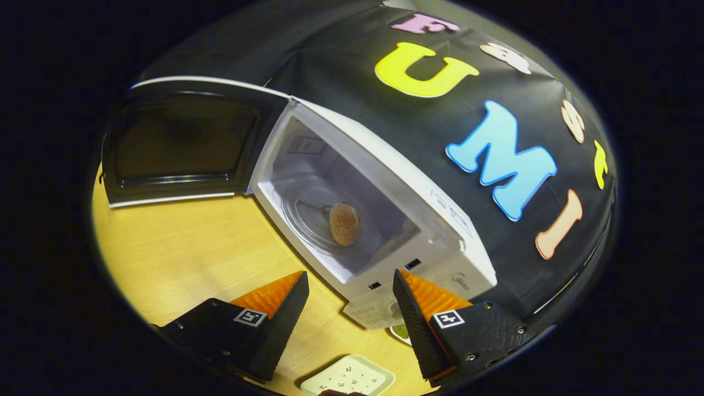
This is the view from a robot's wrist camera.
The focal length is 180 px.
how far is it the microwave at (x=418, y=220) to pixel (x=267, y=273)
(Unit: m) 0.252m
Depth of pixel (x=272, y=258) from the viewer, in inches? 10.9in
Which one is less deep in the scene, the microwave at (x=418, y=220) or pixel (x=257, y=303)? pixel (x=257, y=303)
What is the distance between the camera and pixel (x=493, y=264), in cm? 40.9cm
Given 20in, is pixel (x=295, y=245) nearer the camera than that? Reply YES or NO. YES
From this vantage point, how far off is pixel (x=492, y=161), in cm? 38.2cm
